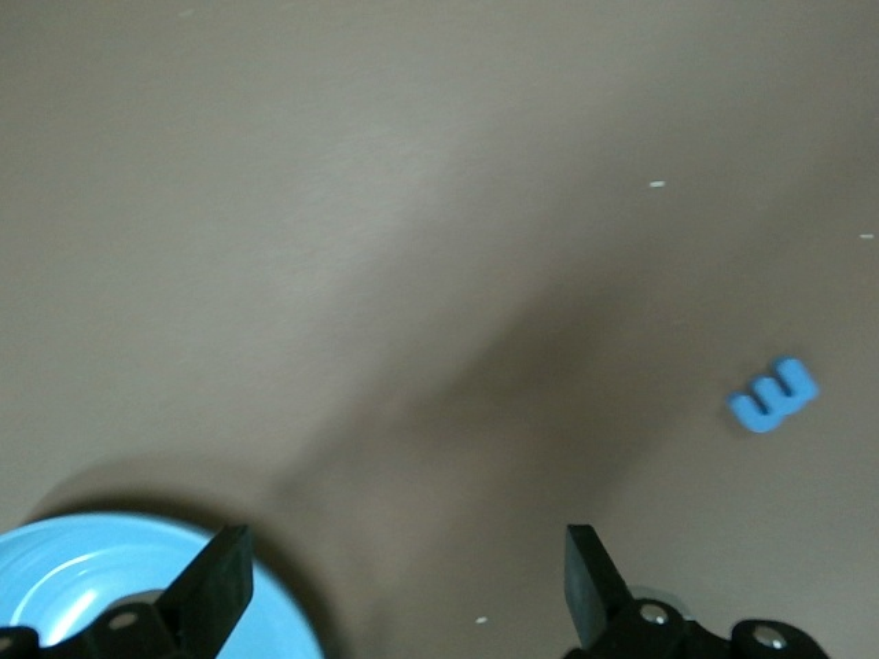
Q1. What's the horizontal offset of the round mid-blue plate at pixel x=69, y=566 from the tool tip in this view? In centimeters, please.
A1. 17.2 to the left

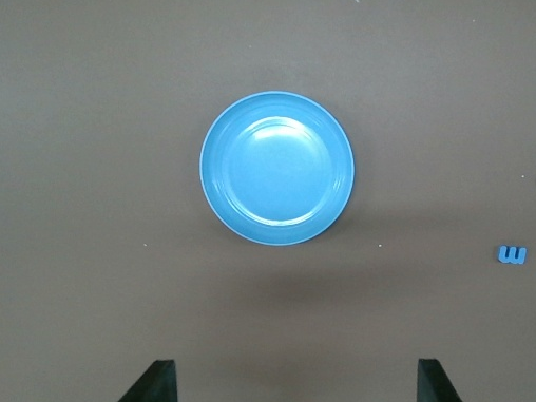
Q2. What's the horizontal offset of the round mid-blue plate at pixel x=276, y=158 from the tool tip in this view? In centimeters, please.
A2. 5.2 to the left

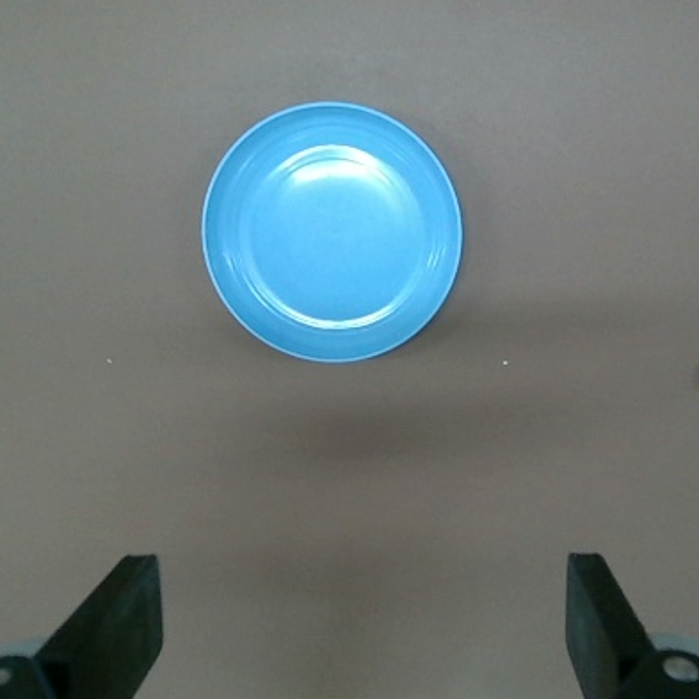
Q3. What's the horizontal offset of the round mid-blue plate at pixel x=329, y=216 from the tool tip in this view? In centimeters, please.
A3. 5.2 to the left

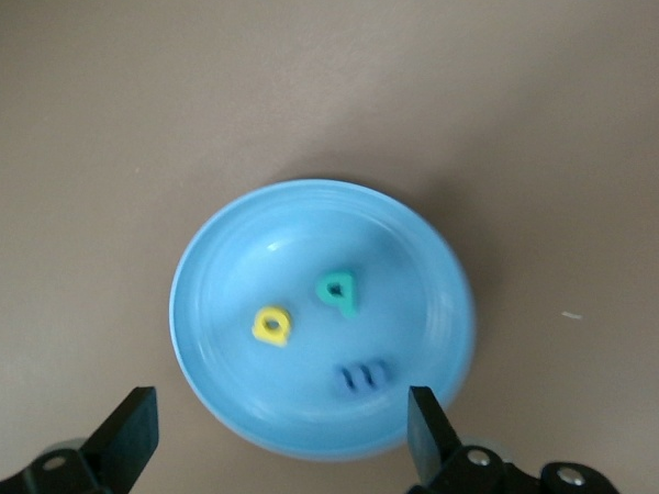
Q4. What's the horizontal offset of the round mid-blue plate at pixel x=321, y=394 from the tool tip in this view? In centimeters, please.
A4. 1.7 to the right

